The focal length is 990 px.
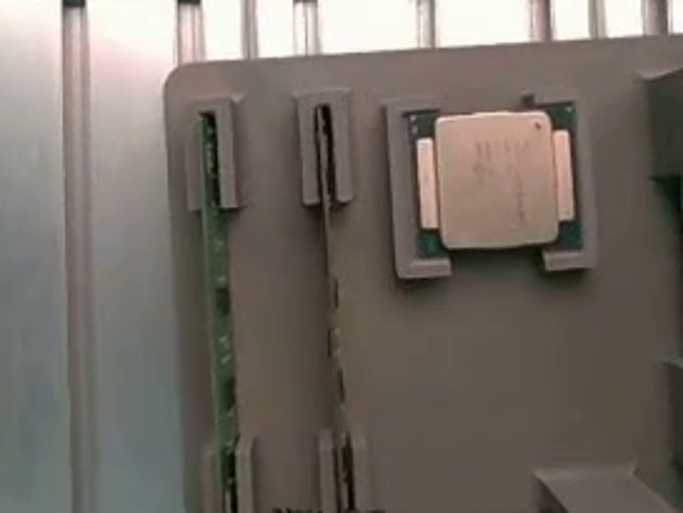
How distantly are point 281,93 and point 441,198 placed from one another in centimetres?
6.4

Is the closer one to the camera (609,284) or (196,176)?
(196,176)

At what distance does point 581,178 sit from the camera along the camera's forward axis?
32.0 cm

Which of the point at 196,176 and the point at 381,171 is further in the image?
the point at 381,171

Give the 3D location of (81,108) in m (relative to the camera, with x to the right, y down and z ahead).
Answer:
(-0.090, -0.051, 0.332)

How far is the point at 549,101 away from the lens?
12.51 inches

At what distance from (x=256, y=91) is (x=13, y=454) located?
148 millimetres

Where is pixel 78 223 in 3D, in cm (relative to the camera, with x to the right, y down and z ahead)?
(-9.0, -1.1, 33.2)

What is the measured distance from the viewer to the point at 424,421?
0.33m

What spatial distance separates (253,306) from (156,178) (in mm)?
54

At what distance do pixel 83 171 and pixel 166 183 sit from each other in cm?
2.9

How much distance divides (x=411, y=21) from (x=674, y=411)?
15.5cm

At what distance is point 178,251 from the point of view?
1.085 feet

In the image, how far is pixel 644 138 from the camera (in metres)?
0.33

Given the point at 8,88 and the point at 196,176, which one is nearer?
the point at 196,176

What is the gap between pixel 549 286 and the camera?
1.091ft

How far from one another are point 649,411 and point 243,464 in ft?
0.44

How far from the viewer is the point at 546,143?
0.32 metres

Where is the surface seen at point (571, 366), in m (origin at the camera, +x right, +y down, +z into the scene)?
(0.075, 0.036, 0.334)

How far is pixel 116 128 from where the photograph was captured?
1.085 feet

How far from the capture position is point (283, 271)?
0.33 meters
